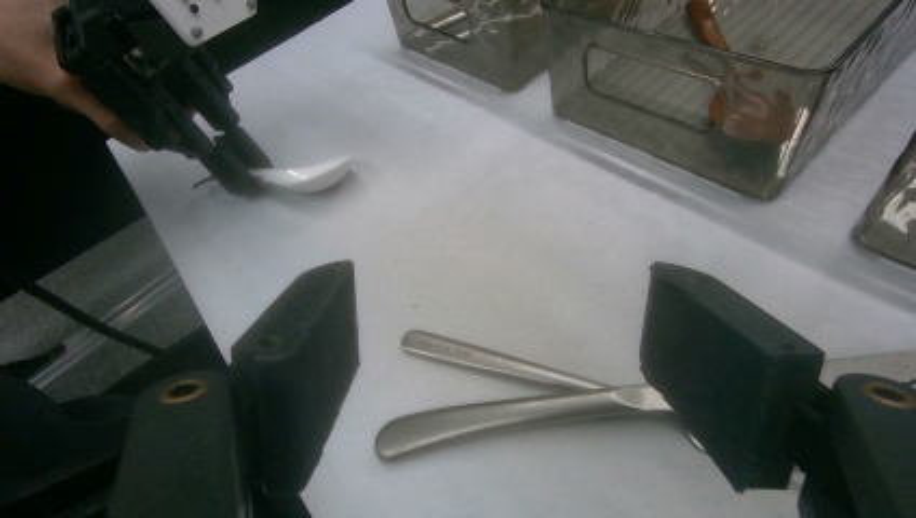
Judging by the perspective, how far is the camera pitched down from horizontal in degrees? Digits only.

51

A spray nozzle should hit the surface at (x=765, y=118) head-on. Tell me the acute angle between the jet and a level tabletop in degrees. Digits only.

1

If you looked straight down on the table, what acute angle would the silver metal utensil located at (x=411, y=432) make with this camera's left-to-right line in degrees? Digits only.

5

